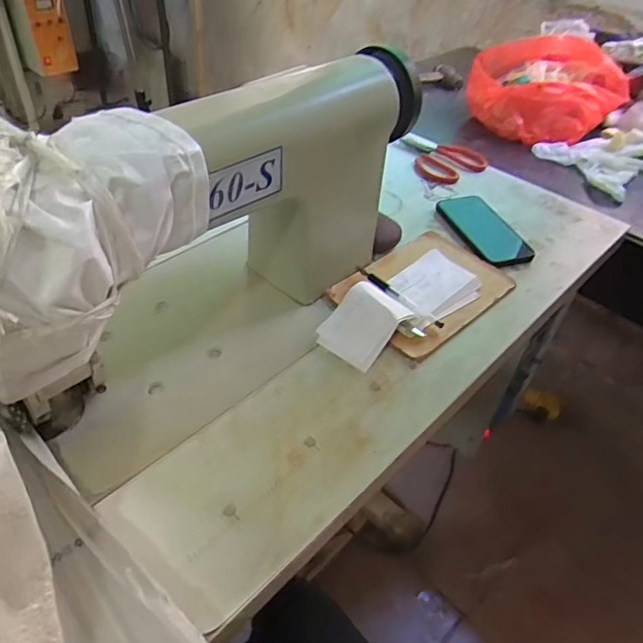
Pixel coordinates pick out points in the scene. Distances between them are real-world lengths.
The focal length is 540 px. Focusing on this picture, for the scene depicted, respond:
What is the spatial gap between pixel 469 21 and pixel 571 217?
851mm

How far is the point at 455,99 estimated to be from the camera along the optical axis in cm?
121.0

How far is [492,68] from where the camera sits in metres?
1.066

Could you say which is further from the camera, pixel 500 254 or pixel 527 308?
pixel 500 254

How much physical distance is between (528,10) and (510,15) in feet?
0.156

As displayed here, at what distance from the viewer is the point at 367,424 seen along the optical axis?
0.527 m

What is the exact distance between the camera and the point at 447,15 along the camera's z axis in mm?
1456

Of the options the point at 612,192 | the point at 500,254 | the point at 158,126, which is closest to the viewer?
the point at 158,126

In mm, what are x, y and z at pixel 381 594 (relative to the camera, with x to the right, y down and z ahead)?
(128, 581, 1131)

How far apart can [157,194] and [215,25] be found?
6.476 feet

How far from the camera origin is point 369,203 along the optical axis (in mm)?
656

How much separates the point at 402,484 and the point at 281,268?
31.60 inches

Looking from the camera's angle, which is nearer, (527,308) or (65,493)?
(65,493)

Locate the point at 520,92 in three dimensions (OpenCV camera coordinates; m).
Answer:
(0.371, -0.427, 1.028)

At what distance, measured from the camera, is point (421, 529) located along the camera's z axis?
1.219 metres

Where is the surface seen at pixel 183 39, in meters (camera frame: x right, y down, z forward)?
(-0.591, -1.204, 2.312)

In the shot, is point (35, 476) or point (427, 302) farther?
point (427, 302)

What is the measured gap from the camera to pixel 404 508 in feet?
4.007

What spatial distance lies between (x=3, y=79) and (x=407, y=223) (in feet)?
7.412

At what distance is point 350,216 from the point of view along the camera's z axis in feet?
2.235

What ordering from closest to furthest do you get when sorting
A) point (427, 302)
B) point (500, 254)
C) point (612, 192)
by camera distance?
point (427, 302)
point (500, 254)
point (612, 192)

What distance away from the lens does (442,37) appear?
149.1cm

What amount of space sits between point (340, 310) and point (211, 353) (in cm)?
14.9
